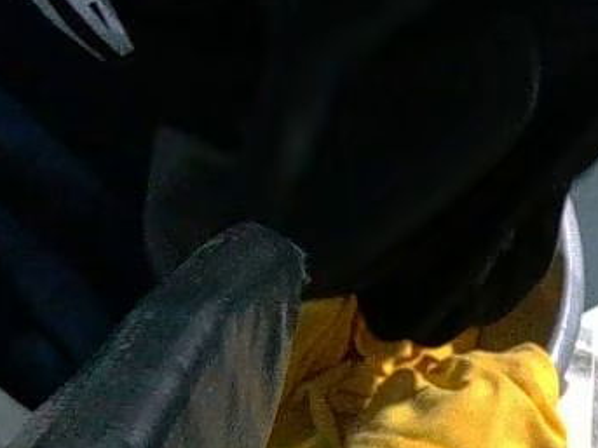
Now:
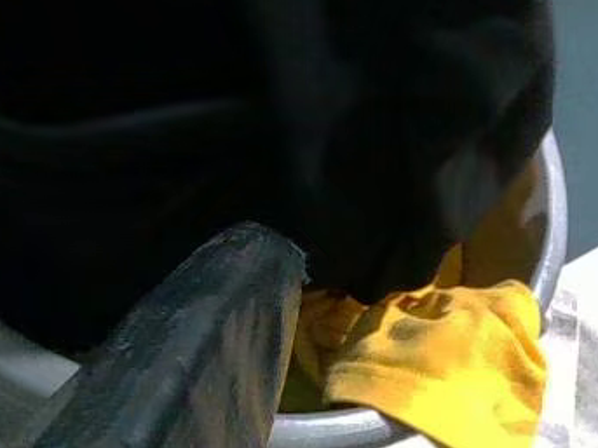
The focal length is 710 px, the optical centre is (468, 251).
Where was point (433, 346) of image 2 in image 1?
[453, 417]
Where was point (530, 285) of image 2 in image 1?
[548, 348]
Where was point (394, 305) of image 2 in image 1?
[414, 369]
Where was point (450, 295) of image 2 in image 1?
[469, 361]
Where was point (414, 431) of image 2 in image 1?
out of view
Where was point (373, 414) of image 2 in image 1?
out of view
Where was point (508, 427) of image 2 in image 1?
out of view
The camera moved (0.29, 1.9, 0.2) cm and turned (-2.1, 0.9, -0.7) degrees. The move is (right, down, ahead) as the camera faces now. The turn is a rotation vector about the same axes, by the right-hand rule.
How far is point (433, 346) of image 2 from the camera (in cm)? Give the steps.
Same point in image 1: (453, 417)
Lens distortion: small
Corrected for the turn = (453, 417) rotated by (2.1, -0.9, 0.7) degrees = (440, 390)
Parallax in y = 390 − 346 = 44 px
Pixels from centre = 390 − 251 = 139 px
Depth = (focal length × move down − pixels from centre × move ahead) / parallax = (710 × 1.9 − 139 × 0.2) / 44 = (1349 − 27.8) / 44 = 1321.2 / 44 = 30.0 cm
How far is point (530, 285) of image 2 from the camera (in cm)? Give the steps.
Same point in image 1: (548, 348)
Lens distortion: small
Corrected for the turn = (548, 348) rotated by (2.1, -0.9, 0.7) degrees = (535, 322)
Parallax in y = 322 − 285 = 37 px
Pixels from centre = 322 − 251 = 71 px
Depth = (focal length × move down − pixels from centre × move ahead) / parallax = (710 × 1.9 − 71 × 0.2) / 37 = (1349 − 14.2) / 37 = 1334.8 / 37 = 36.1 cm
